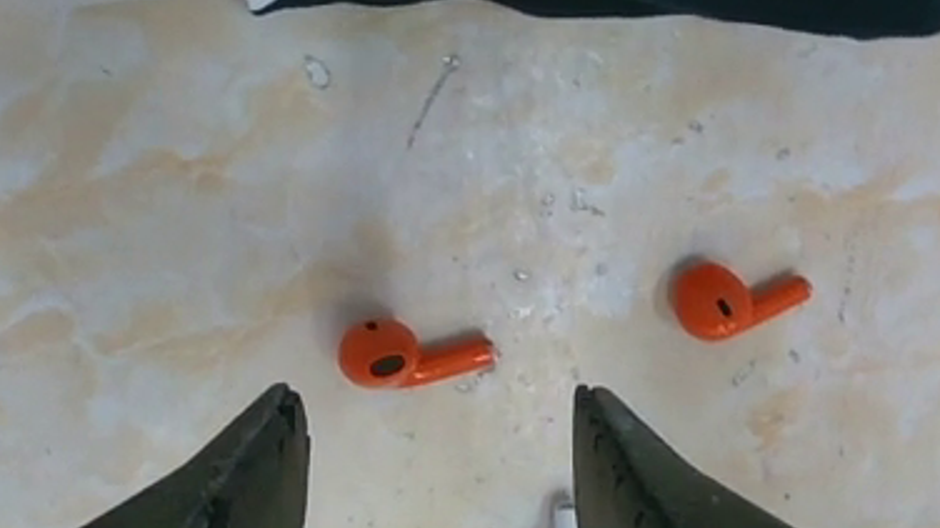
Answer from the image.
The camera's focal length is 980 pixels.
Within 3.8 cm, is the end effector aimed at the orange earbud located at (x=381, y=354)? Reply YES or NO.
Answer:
YES
